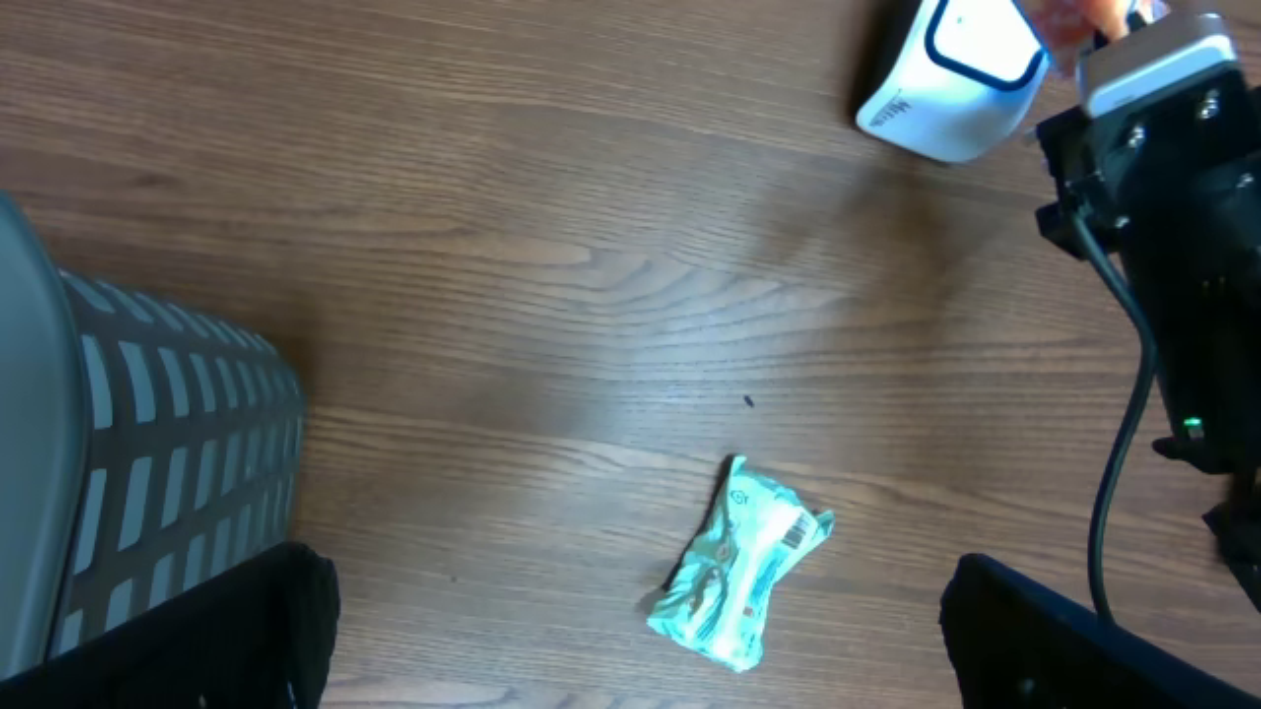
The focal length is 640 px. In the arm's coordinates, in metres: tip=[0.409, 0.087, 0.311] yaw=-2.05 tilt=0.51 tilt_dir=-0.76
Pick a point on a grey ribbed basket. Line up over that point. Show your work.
Grey ribbed basket: pixel (138, 473)
Going straight down, the gripper lands at: (558, 423)
Offset right in the image ~ -0.129 m
Offset up in the image ~ 0.001 m
Image right, in the arm's axes = (cos(yaw), sin(yaw)) = (cos(-2.05), sin(-2.05)) = (-0.461, -0.887)
Image up, in the arm's axes = (-sin(yaw), cos(yaw)) = (0.887, -0.461)
Move = offset right * image right + offset up * image up = -0.129 * (-0.461, -0.887) + 0.001 * (0.887, -0.461) = (0.060, 0.114) m
Goal = tip + move = (0.409, 0.087) + (0.060, 0.114) = (0.469, 0.201) m
Distance to move = sqrt(0.060**2 + 0.114**2) = 0.129 m
Lined up already (within 0.02 m)? 0.129 >= 0.02, so no
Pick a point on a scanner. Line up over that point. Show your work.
Scanner: pixel (956, 79)
Going straight down, the gripper lands at: (558, 423)
Offset right in the image ~ 0.228 m
Offset up in the image ~ 0.207 m
Image right, in the arm's axes = (cos(yaw), sin(yaw)) = (cos(-2.05), sin(-2.05)) = (-0.461, -0.887)
Image up, in the arm's axes = (-sin(yaw), cos(yaw)) = (0.887, -0.461)
Move = offset right * image right + offset up * image up = 0.228 * (-0.461, -0.887) + 0.207 * (0.887, -0.461) = (0.079, -0.298) m
Goal = tip + move = (0.409, 0.087) + (0.079, -0.298) = (0.488, -0.211) m
Distance to move = sqrt(0.079**2 + (-0.298)**2) = 0.308 m
Lined up already (within 0.02 m)? 0.308 >= 0.02, so no
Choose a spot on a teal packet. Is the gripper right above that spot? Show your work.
Teal packet: pixel (739, 581)
Going straight down, the gripper lands at: (558, 423)
Offset right in the image ~ 0.110 m
Offset up in the image ~ -0.094 m
Image right, in the arm's axes = (cos(yaw), sin(yaw)) = (cos(-2.05), sin(-2.05)) = (-0.461, -0.887)
Image up, in the arm's axes = (-sin(yaw), cos(yaw)) = (0.887, -0.461)
Move = offset right * image right + offset up * image up = 0.110 * (-0.461, -0.887) + (-0.094) * (0.887, -0.461) = (-0.134, -0.054) m
Goal = tip + move = (0.409, 0.087) + (-0.134, -0.054) = (0.275, 0.033) m
Distance to move = sqrt((-0.134)**2 + (-0.054)**2) = 0.144 m
Lined up (within 0.02 m)? 0.144 >= 0.02, so no
